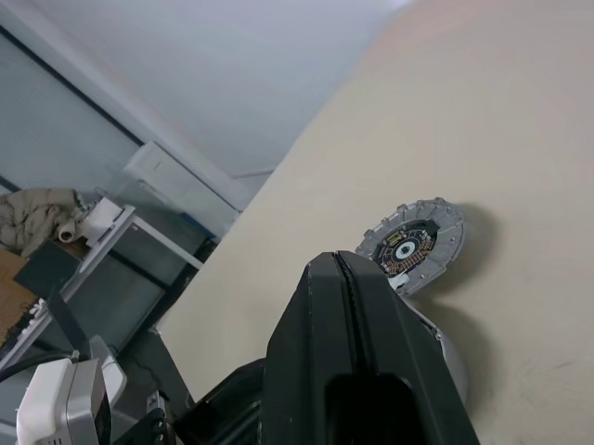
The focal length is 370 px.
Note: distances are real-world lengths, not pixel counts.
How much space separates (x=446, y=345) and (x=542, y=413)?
0.162ft

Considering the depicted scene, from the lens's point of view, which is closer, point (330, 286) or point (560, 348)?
point (330, 286)

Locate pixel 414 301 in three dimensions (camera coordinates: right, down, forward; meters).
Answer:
(0.089, 0.057, 0.267)

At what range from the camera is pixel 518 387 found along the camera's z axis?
185 mm

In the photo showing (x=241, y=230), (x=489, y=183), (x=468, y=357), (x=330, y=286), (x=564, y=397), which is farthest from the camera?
(x=241, y=230)

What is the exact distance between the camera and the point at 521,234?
0.24 metres

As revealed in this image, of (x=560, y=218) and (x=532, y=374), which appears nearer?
(x=532, y=374)

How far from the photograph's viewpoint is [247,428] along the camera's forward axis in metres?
0.19

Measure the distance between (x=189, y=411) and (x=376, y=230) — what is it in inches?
7.57

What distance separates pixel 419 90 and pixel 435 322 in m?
0.33

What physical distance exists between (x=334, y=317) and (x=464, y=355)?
0.19 meters

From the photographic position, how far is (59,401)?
0.508 feet

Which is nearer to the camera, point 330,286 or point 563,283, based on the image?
point 330,286

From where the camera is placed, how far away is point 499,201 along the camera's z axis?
0.27 m

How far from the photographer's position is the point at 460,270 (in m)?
0.26

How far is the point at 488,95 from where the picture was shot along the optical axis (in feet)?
1.16

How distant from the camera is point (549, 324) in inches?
7.59

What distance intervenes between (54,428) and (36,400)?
0.02m

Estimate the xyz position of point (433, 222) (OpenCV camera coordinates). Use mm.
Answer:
(103, -1, 267)

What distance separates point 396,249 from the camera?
0.28m

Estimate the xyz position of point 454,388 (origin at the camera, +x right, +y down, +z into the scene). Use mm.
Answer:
(27, 28, 61)

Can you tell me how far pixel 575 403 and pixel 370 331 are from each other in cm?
16.5

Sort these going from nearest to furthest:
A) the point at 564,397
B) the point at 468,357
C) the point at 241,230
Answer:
1. the point at 564,397
2. the point at 468,357
3. the point at 241,230
